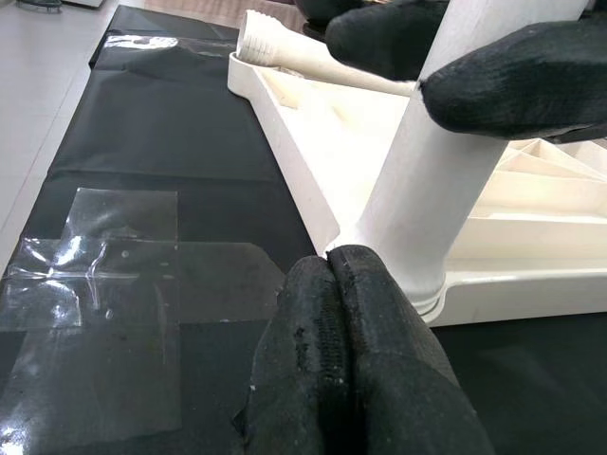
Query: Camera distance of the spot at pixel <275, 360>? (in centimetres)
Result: 6.3 cm
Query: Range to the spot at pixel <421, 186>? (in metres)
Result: 0.135 m
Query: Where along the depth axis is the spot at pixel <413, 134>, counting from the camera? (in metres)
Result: 0.130 m
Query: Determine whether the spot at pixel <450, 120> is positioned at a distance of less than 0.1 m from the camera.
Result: Yes
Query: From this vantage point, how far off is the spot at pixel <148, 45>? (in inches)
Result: 18.3 in
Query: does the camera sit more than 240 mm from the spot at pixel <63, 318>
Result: No
